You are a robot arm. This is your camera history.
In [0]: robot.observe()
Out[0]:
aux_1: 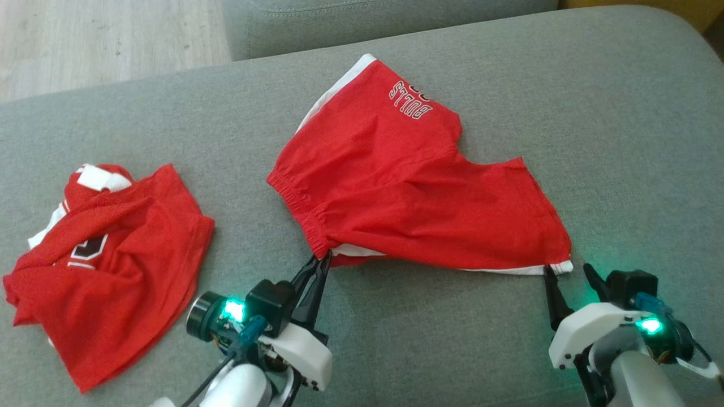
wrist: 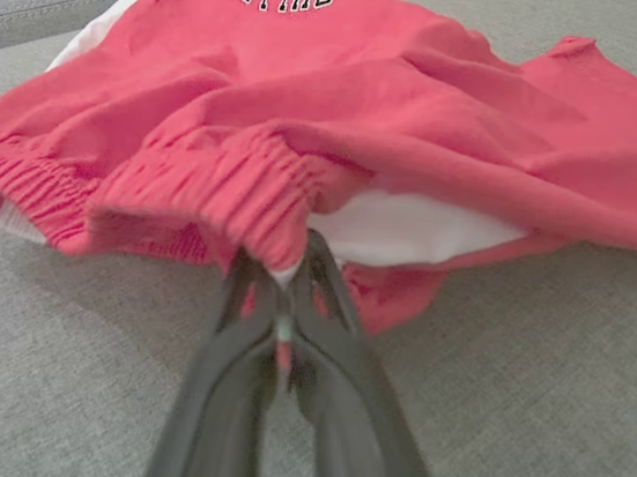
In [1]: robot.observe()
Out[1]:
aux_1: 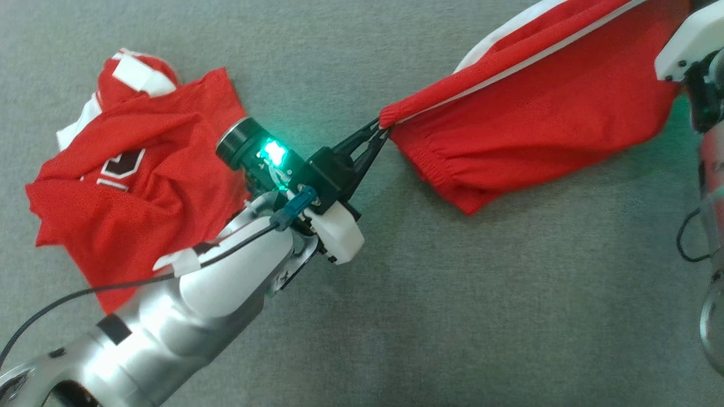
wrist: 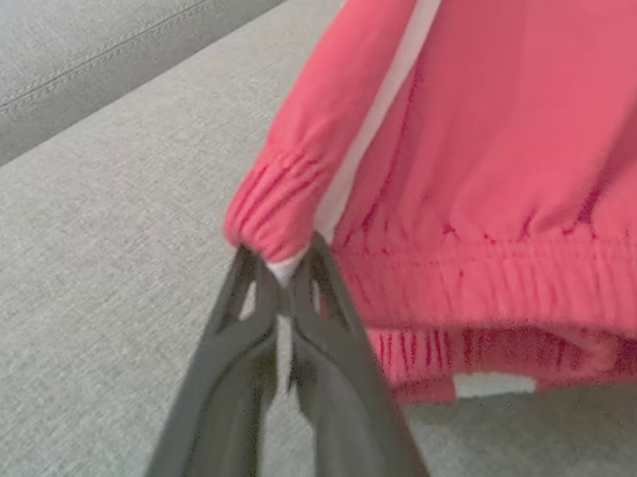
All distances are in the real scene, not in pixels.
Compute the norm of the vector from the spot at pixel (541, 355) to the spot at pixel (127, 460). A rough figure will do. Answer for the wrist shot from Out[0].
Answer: about 132 mm
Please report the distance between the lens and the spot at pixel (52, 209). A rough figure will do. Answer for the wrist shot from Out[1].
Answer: about 228 mm
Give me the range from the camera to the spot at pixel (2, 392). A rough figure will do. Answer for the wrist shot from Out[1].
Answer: about 168 mm
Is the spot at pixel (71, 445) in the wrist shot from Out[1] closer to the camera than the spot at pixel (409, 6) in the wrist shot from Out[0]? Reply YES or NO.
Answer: YES
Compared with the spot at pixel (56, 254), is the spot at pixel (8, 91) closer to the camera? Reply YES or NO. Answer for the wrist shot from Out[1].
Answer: NO
